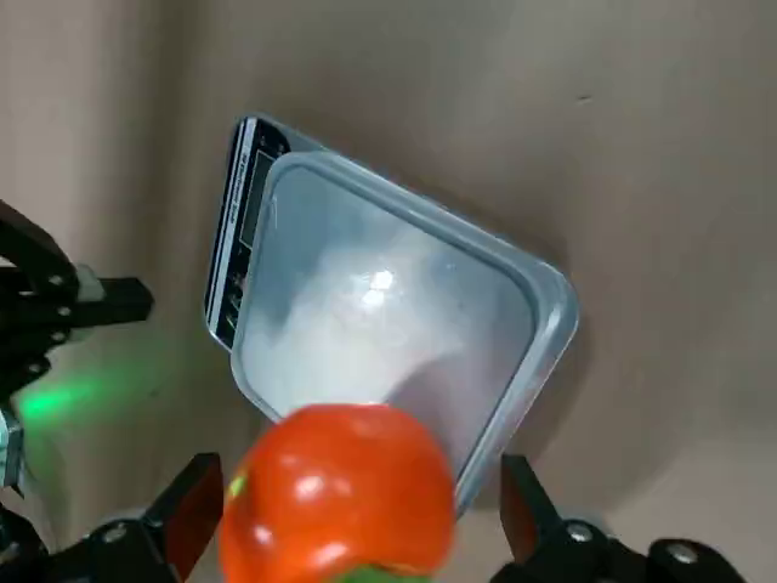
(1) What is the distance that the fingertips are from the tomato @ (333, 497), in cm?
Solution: 1.6 cm
